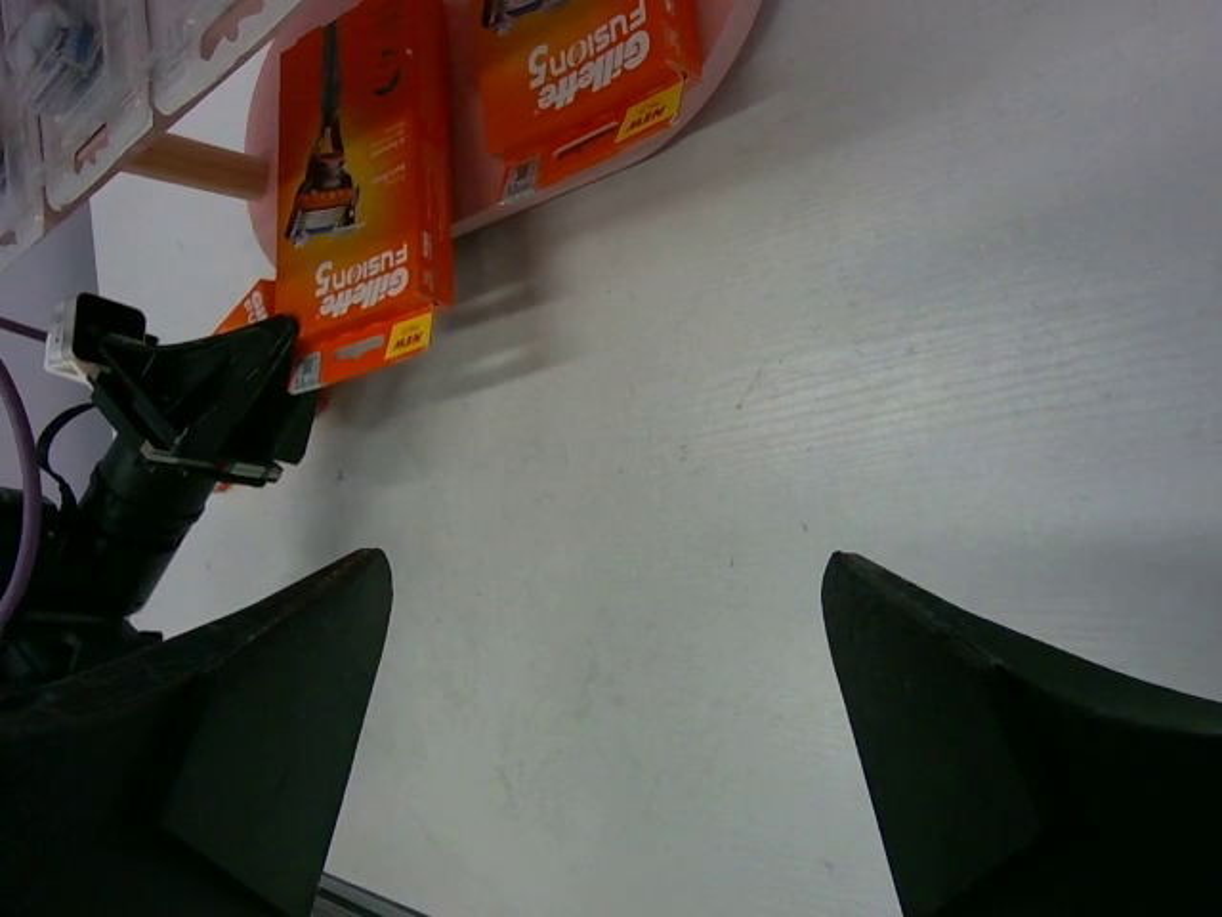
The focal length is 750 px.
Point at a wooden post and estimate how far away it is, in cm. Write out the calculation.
Position in the image: (176, 161)
Opposite edges: (193, 188), (203, 143)
Size in the image = sqrt((203 - 193)^2 + (188 - 143)^2) = 46 px
Real size: about 2.9 cm
Distance = focal length * real size / size in the image = 750 * 2.9 / 46 = 47.3 cm
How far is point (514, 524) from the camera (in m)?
0.413
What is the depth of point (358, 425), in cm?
50.1
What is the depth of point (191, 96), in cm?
22.1
